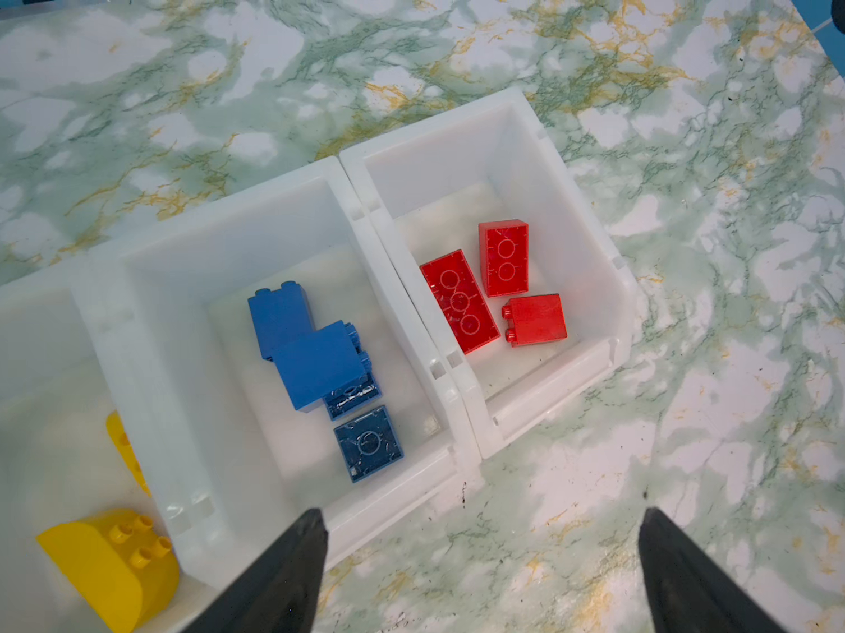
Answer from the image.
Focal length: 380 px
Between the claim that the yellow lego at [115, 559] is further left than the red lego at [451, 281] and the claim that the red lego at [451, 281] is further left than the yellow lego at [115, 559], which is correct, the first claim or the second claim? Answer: the first claim
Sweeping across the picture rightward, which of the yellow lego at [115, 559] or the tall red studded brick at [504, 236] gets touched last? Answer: the tall red studded brick
